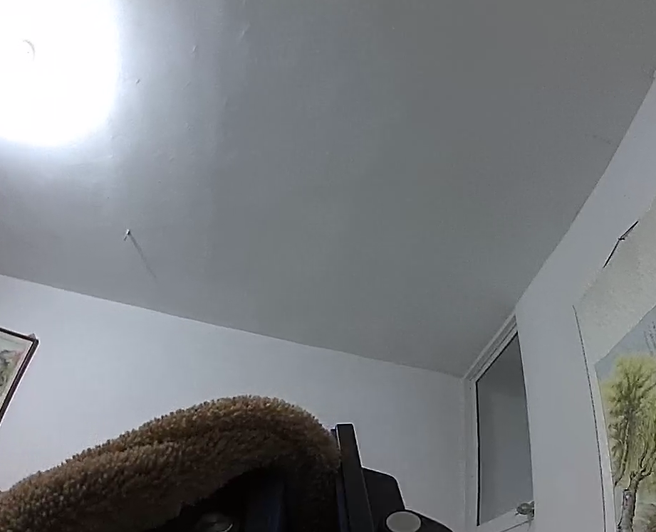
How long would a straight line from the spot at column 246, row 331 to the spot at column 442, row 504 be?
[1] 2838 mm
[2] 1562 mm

[2] 1562 mm

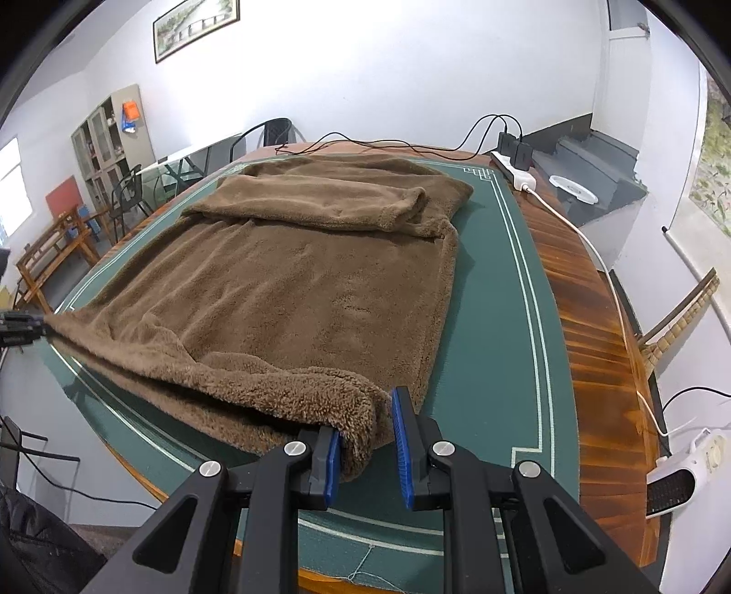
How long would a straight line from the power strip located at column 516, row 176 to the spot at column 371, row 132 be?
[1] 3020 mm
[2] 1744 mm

[2] 1744 mm

